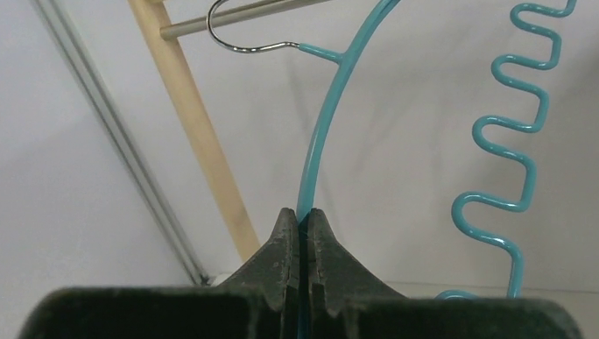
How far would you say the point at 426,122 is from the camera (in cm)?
54.2

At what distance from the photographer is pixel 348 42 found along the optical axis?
0.519 m

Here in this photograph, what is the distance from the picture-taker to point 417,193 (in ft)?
2.000

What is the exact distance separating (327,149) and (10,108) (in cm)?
49.8

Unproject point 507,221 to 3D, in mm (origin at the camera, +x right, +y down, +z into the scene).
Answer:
(327, 81, 581)

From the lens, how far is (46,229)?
0.630 meters

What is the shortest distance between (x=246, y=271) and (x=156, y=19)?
289mm

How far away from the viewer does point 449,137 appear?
1.777 ft

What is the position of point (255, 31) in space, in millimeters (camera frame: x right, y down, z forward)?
(-65, -202, 558)

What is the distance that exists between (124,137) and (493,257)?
71.8 centimetres

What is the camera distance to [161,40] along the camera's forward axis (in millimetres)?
319

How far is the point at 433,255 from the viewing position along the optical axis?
2.185 feet

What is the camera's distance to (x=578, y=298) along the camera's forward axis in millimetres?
595

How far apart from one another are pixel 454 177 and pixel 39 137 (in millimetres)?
672

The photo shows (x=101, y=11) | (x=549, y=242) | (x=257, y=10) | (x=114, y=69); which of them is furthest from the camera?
(x=114, y=69)

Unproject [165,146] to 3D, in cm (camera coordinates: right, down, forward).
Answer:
(-26.2, -4.5, 74.8)

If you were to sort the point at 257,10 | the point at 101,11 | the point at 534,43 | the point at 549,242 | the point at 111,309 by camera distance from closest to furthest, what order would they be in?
the point at 111,309
the point at 257,10
the point at 534,43
the point at 549,242
the point at 101,11

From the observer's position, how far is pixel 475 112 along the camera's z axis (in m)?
0.510

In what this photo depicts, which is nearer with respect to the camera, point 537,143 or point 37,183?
point 537,143

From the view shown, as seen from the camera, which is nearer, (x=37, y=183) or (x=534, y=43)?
(x=534, y=43)

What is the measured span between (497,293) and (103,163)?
0.765 meters

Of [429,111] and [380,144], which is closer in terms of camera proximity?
[429,111]

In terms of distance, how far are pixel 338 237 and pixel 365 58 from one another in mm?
349
